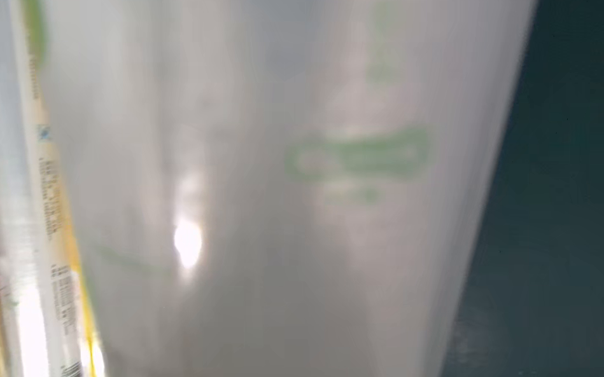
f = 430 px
Input: what depth is point (547,74) at
I need it in centimeters. Roughly is fine. Tell me briefly.
Output: In this image, the depth of point (547,74) is roughly 24 cm.
Input: what depth is point (594,259) at
I need it in centimeters. Roughly is fine. Tell me briefly.
Output: In this image, the depth of point (594,259) is roughly 25 cm.
Input: what depth is point (526,18) at
I need it in centimeters. Roughly is fine. Tell me briefly.
Output: In this image, the depth of point (526,18) is roughly 23 cm.
